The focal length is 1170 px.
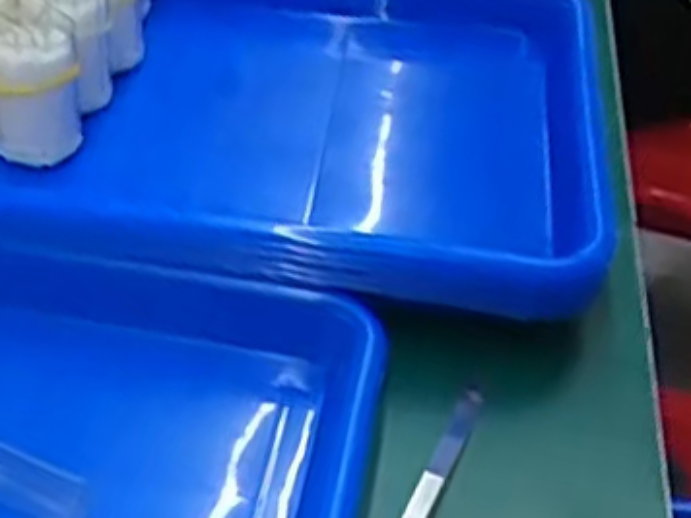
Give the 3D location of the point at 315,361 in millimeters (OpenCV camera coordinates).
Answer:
(-12, 41, 471)

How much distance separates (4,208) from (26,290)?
35mm

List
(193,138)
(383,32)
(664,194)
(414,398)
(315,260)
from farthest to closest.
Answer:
(664,194) → (383,32) → (193,138) → (414,398) → (315,260)

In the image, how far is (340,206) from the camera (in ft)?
1.71

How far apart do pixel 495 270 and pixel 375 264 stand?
46mm

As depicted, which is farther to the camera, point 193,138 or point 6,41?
point 193,138

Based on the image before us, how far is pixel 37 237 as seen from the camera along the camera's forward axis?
47.2 cm

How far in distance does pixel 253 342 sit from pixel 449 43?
252 mm

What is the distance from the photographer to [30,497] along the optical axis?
400 mm

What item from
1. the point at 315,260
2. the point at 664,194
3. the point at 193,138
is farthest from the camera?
the point at 664,194

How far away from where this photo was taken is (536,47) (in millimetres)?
673

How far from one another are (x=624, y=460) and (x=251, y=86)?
0.30 meters

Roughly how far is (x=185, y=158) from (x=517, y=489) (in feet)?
0.92

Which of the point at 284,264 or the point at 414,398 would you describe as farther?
the point at 414,398

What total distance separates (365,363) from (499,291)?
2.72 inches

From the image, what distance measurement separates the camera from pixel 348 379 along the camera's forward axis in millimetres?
439

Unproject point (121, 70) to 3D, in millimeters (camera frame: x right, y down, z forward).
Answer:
(-115, -97, 593)

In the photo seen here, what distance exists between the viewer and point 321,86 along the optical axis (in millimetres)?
633

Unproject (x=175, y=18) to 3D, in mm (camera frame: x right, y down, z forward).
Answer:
(-94, -134, 643)

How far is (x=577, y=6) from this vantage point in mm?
671

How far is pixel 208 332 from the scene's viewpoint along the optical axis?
1.555 ft

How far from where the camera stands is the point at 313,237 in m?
0.47

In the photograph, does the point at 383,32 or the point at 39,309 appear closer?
the point at 39,309
